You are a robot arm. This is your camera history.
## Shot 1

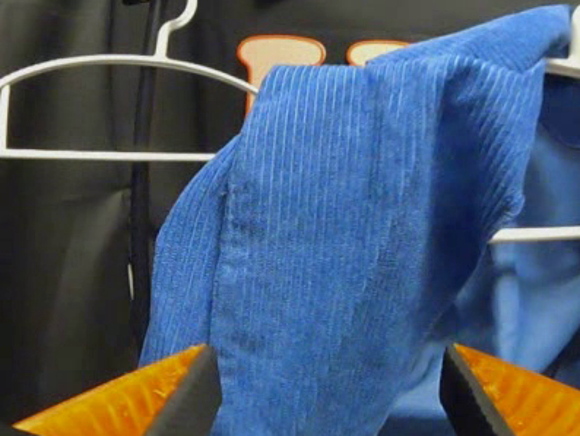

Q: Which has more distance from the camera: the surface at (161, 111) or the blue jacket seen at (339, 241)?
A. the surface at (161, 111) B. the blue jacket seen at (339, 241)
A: A
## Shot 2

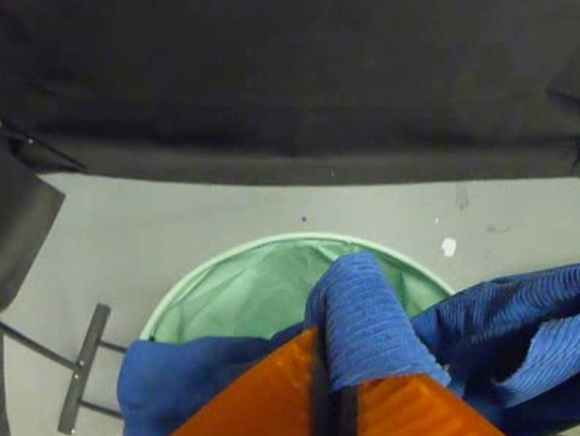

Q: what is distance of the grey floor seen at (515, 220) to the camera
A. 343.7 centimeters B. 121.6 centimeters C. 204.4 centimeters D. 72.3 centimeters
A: B
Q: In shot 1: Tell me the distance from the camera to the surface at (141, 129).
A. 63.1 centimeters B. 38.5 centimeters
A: B
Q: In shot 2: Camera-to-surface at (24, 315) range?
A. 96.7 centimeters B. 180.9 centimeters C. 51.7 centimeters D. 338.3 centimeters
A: A
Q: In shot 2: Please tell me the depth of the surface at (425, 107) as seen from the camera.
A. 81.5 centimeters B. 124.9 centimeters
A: A
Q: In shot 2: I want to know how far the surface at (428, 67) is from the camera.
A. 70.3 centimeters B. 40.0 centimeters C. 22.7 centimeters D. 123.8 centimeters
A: A
